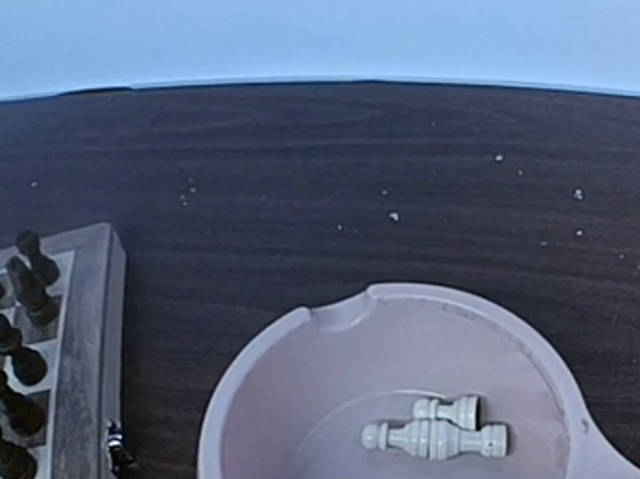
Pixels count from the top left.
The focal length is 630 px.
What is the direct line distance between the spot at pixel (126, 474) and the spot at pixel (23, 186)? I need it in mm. 279 mm
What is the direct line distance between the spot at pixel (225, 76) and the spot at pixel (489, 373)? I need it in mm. 398 mm
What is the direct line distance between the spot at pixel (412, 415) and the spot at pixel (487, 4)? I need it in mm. 338 mm
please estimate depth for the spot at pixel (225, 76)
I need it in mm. 549 mm
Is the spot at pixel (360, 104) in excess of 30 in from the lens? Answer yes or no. no
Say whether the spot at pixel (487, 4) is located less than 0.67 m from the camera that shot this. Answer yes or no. yes
